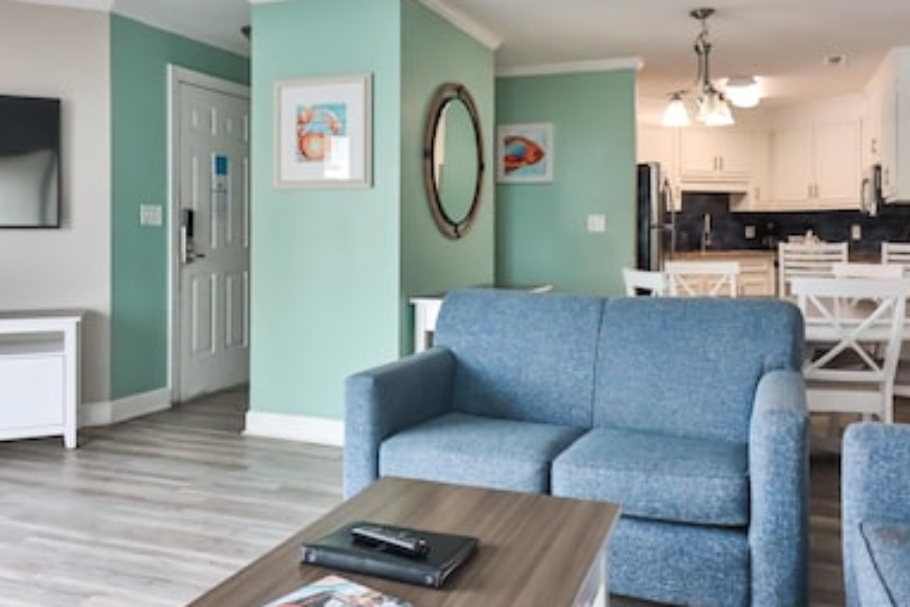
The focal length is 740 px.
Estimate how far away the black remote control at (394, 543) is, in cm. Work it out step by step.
Edges: (350, 530), (429, 549)
Actual size parallel to the image plane ≈ 15.4 cm
Size in the image = √((429 − 350)² + (549 − 530)²) = 81 px
Distance = focal length × actual size ÷ size in the image = 740 × 15.4 ÷ 81 = 140.7 cm
